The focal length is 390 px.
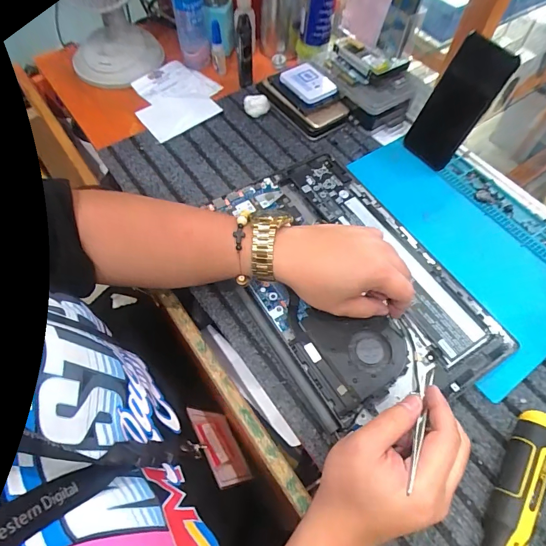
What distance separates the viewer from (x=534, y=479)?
34.2 centimetres

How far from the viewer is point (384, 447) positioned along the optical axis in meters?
0.31

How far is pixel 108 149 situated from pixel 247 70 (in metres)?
0.27

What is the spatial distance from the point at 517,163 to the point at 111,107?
1.29 metres

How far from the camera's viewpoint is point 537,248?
514 millimetres

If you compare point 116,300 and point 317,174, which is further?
point 116,300

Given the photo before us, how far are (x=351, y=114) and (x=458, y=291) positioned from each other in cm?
31.8

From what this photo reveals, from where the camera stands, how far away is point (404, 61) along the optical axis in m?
0.57

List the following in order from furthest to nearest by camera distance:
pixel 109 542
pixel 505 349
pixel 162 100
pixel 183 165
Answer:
1. pixel 162 100
2. pixel 183 165
3. pixel 505 349
4. pixel 109 542

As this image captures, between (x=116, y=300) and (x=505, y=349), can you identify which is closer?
(x=505, y=349)

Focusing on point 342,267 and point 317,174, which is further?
point 317,174

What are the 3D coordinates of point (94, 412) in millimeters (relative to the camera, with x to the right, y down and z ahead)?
(-146, 114, 319)

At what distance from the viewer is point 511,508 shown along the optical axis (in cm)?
33.8

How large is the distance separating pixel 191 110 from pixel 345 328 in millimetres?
417

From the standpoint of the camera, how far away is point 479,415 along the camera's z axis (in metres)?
0.41

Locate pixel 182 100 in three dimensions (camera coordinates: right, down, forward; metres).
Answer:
(-0.147, -0.279, 0.629)

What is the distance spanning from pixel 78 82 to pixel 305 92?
1.282 feet

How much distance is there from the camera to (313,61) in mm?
624

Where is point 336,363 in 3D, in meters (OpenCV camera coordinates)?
(0.067, 0.095, 0.406)

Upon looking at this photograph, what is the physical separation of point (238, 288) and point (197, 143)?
267mm

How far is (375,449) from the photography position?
313mm

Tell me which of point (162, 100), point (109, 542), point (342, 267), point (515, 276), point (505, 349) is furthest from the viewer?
point (162, 100)

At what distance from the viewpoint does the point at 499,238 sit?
0.52m
